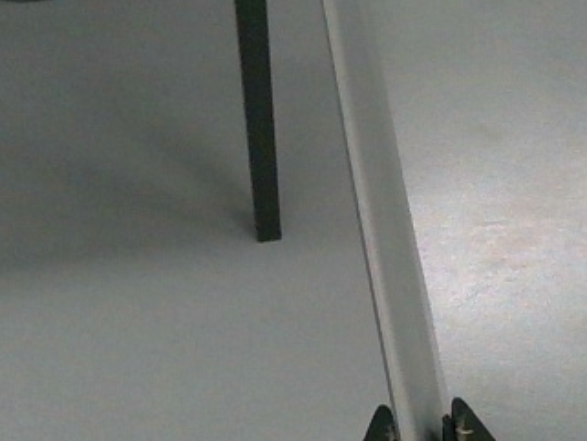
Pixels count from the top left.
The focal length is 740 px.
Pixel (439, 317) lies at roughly 4 inches from the camera.
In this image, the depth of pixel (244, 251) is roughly 43 inches.
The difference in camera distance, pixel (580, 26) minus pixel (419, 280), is 1 inch.
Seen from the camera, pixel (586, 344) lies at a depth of 4 inches.
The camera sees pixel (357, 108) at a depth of 5 inches.
